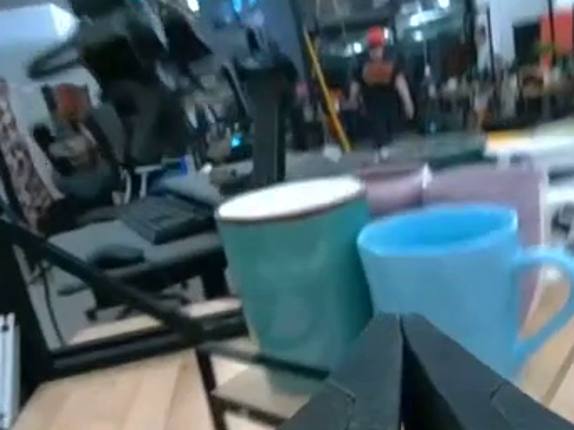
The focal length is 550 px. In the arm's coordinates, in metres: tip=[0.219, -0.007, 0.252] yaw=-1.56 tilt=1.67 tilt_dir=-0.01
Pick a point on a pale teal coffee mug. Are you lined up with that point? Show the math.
Pale teal coffee mug: pixel (291, 225)
Going straight down, the gripper lands: below the image
Error right in the image ≈ -0.049 m
Error up in the image ≈ 0.195 m
Image right, in the arm's axes = (cos(yaw), sin(yaw)) = (cos(-1.56), sin(-1.56)) = (0.011, -1.000)
Image up, in the arm's axes = (-sin(yaw), cos(yaw)) = (1.000, 0.011)
Move = error right · image right + error up · image up = -0.049 · (0.011, -1.000) + 0.195 · (1.000, 0.011) = (0.194, 0.051) m
New position = tip + move = (0.219, -0.007) + (0.194, 0.051) = (0.413, 0.044) m
Distance to move = √(0.194² + 0.051²) = 0.201 m
Lined up (within 0.02 m)? 0.201 ≥ 0.02, so no
